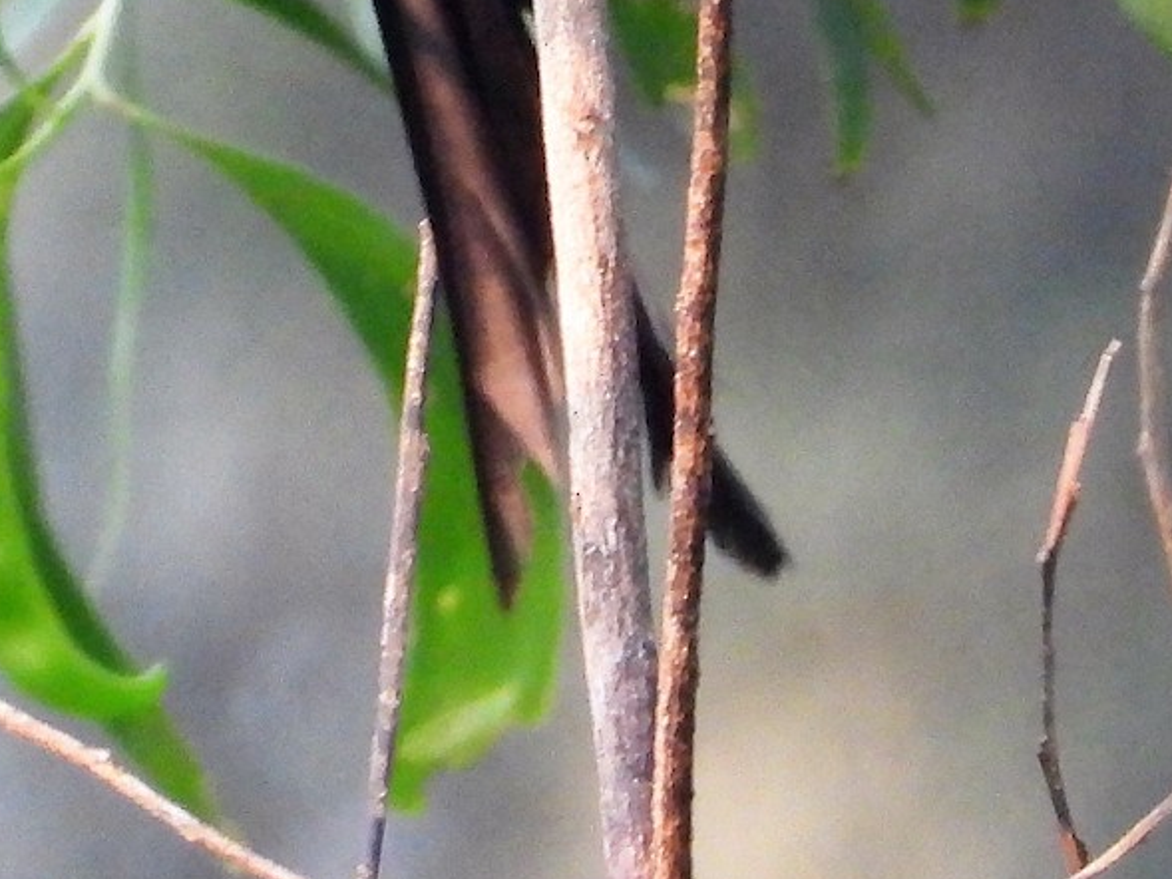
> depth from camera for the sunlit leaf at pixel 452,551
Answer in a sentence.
From the lens, the sunlit leaf at pixel 452,551 is about 0.690 m away.
